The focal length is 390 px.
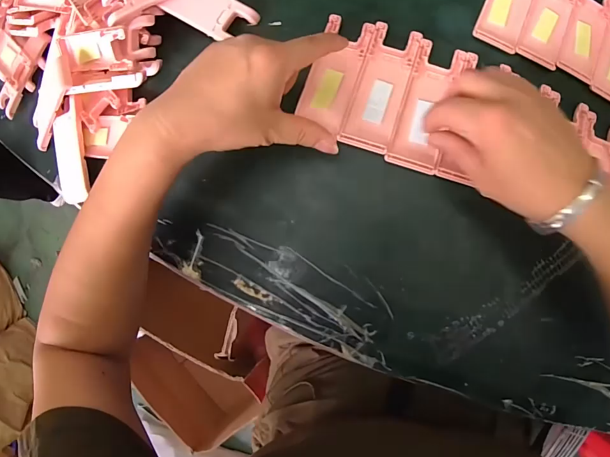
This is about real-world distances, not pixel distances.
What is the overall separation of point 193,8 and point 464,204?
28.7 cm

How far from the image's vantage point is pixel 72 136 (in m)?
0.313

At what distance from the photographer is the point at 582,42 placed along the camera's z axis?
10.02 inches

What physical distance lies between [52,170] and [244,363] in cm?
37.1

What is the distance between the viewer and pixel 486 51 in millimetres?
275

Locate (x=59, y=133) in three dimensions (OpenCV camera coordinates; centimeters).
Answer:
(-24.0, -8.0, 31.5)

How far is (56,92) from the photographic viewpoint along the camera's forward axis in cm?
29.3

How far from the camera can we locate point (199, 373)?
1207mm

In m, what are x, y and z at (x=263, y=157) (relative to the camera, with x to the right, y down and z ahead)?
(-0.035, -0.057, 0.318)

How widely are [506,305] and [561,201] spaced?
129 millimetres

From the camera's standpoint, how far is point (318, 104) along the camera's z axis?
29.5 cm

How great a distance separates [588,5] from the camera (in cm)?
24.6

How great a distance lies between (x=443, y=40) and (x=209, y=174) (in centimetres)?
22.3

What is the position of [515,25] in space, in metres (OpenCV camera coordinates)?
(0.175, -0.172, 0.265)

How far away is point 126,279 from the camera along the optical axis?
24.5 cm

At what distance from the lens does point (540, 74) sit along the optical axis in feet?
0.866
